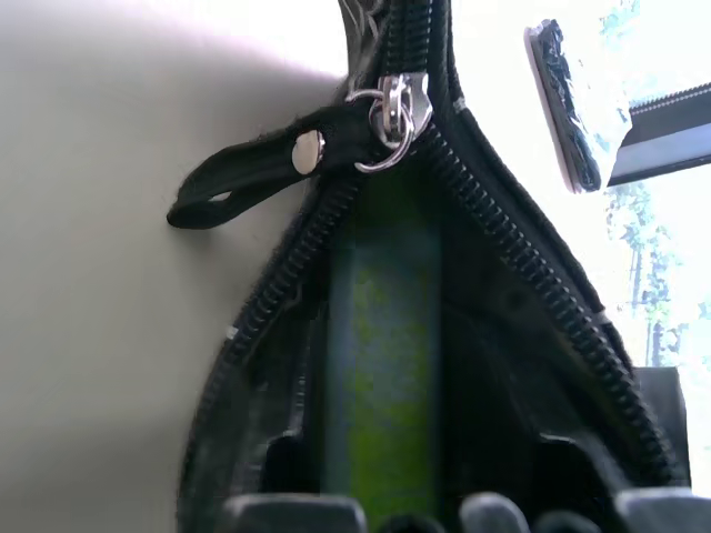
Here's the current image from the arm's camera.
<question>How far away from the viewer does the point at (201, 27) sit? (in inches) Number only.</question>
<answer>5.0</answer>
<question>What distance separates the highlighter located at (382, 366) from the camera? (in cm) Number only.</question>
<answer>7.9</answer>
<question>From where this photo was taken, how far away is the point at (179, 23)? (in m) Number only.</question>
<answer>0.121</answer>
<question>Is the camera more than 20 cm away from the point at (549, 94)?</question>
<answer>yes</answer>
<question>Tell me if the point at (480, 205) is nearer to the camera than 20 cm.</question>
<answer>yes</answer>
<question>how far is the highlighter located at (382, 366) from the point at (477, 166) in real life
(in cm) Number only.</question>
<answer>3.9</answer>
